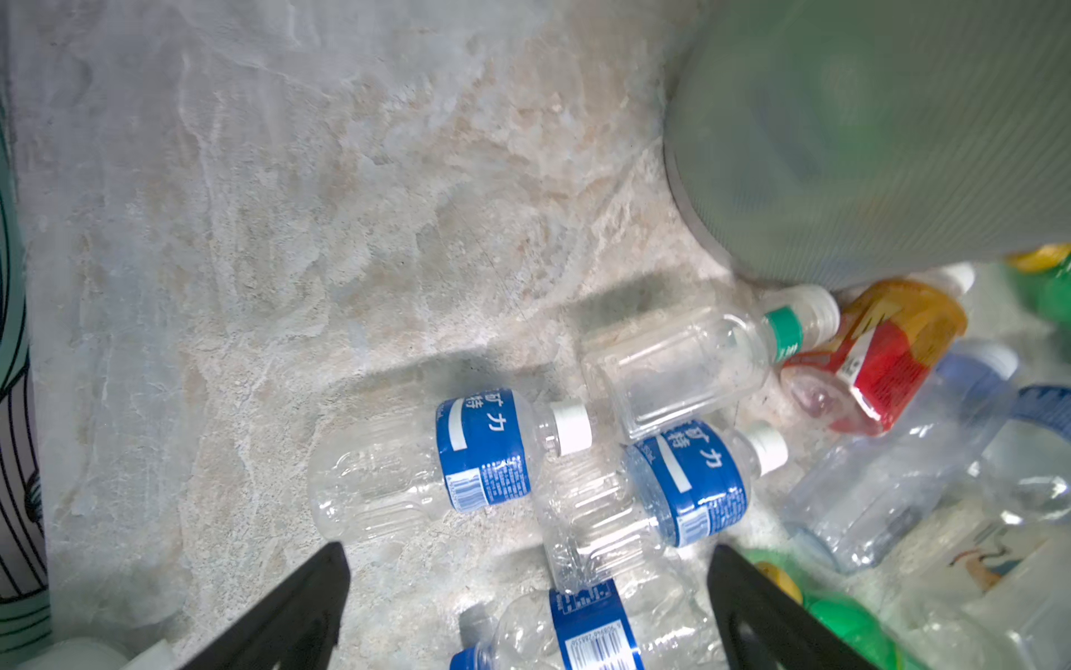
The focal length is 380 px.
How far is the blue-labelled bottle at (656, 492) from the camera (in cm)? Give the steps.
Actual size ≈ 16.9 cm
Opposite edges: (543, 537), (784, 442)
Size in the image = √((784 - 543)² + (537 - 442)²) = 259 px
Depth = focal length · actual size / size in the image = 380 · 16.9 / 259 = 24.8 cm
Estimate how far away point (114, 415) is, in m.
0.251
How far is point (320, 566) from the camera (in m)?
0.082
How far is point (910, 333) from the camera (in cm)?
22.9
